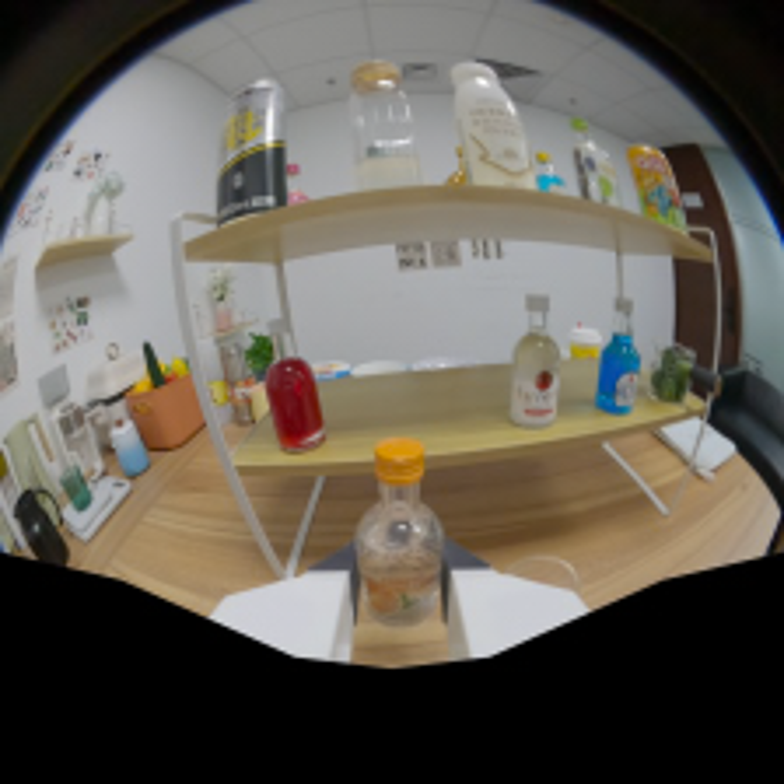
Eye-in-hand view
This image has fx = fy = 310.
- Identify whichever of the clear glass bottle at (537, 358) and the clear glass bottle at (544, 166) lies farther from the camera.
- the clear glass bottle at (544, 166)
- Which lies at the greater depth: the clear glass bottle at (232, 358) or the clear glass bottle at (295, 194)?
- the clear glass bottle at (232, 358)
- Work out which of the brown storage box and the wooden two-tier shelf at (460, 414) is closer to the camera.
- the wooden two-tier shelf
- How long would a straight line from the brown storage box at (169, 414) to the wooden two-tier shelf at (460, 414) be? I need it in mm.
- 621 millimeters
